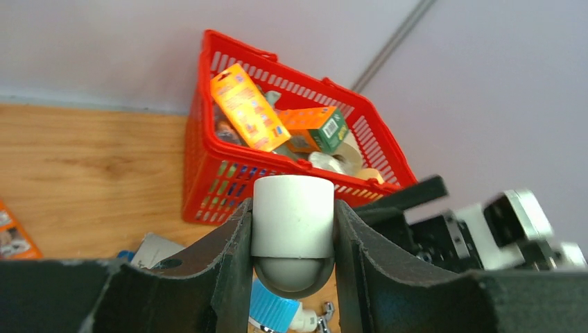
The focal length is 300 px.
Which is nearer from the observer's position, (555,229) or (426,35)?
(555,229)

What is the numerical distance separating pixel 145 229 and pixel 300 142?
1.060 feet

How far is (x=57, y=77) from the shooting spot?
21.77 inches

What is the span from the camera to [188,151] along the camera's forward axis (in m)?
0.576

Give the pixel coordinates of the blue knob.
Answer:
(274, 308)

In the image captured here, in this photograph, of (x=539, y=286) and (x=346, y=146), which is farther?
(x=346, y=146)

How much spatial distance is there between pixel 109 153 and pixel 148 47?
225 mm

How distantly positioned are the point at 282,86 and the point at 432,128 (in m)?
0.461

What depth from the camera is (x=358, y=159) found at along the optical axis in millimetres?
654

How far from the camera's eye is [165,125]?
68.3cm

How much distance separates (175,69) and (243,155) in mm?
391

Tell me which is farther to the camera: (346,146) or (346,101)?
(346,101)

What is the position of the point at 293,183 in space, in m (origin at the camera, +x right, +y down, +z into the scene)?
(-0.002, 0.006, 0.121)

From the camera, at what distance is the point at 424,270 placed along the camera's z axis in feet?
0.230

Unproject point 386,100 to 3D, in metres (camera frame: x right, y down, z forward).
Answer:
(0.280, -0.220, 0.961)

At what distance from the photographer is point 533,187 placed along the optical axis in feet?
2.267

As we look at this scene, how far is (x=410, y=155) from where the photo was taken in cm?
90.8

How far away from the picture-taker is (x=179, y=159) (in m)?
0.641
